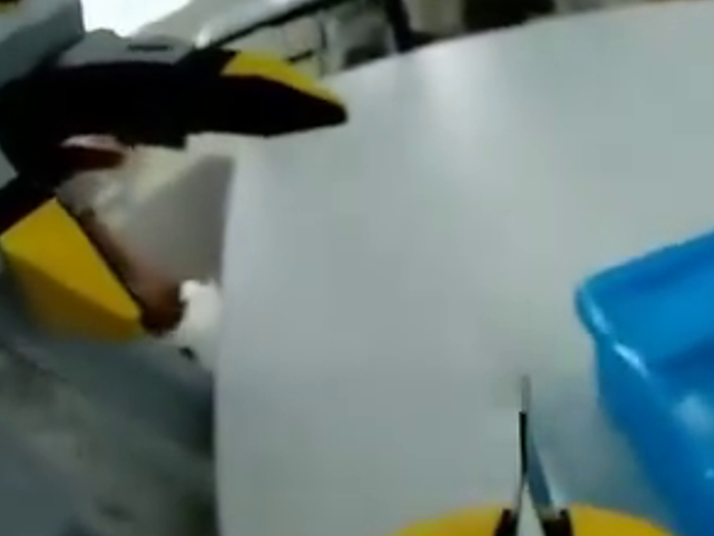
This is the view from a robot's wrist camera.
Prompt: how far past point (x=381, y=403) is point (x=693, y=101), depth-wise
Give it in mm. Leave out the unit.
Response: 127

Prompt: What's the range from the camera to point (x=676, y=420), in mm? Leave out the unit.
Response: 115

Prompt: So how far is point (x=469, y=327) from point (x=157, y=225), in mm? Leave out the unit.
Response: 850

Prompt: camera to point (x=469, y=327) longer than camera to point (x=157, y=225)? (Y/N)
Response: N

